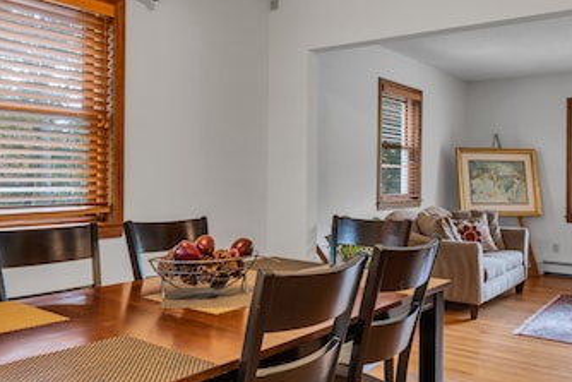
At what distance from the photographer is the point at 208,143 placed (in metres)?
3.59

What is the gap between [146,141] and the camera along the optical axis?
3.21 meters

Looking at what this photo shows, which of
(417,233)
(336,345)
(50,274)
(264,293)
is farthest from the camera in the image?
(417,233)

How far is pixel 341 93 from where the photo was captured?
4.93m

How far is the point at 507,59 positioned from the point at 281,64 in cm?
325

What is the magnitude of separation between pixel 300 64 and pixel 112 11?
1.36 metres

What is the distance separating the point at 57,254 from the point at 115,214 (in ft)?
2.97

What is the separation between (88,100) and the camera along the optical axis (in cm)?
295

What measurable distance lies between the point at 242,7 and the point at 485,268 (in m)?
3.03

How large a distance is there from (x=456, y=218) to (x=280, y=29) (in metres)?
3.01

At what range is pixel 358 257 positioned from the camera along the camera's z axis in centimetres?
145

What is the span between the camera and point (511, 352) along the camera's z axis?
3.88 metres

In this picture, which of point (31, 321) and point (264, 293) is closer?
point (264, 293)

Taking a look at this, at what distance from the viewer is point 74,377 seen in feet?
3.90

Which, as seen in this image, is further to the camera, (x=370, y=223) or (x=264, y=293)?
(x=370, y=223)

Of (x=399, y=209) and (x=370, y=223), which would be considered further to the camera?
(x=399, y=209)

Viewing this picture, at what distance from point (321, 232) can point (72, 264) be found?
2.45 m

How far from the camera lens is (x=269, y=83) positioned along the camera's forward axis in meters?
4.05

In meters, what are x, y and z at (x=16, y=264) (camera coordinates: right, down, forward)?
(-0.96, 0.26, 2.04)

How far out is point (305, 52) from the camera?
3.86 m

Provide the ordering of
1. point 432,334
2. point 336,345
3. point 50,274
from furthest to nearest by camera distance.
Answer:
point 50,274 → point 432,334 → point 336,345

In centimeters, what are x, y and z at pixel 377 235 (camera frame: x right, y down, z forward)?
(43, 21, 265)

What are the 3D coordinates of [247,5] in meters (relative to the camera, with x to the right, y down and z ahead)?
(-0.26, -1.28, 3.88)
